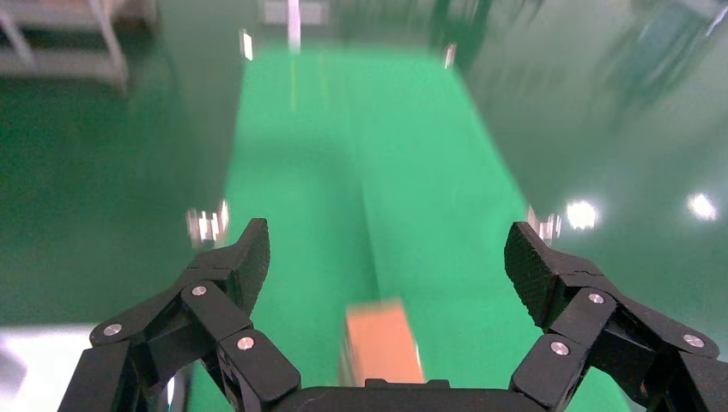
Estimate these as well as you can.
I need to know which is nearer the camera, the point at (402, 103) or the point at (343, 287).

the point at (343, 287)

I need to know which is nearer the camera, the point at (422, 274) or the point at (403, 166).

the point at (422, 274)

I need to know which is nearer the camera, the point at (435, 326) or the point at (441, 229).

the point at (435, 326)

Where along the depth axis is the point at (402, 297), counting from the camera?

599 millimeters

